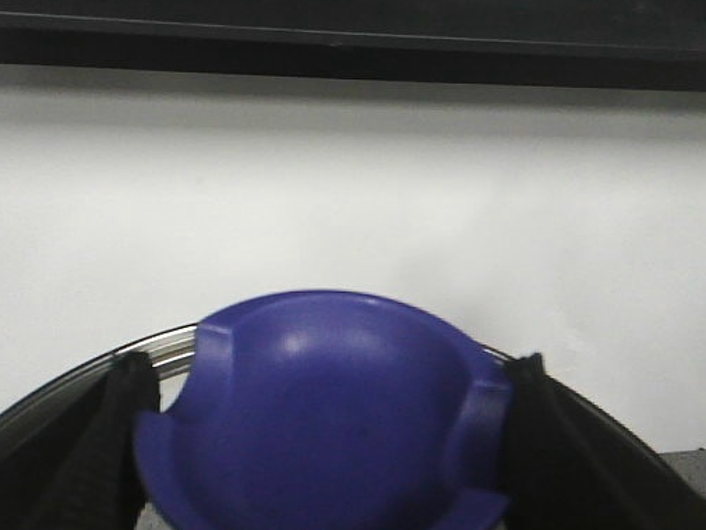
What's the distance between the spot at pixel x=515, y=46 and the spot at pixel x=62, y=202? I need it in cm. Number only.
25.7
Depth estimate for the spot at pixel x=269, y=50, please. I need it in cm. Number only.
30.7
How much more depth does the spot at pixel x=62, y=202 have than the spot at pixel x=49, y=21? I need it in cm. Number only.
10.0
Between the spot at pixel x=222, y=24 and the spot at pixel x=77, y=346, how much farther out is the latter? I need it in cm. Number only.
12.3
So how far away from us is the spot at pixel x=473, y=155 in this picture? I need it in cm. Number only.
42.4
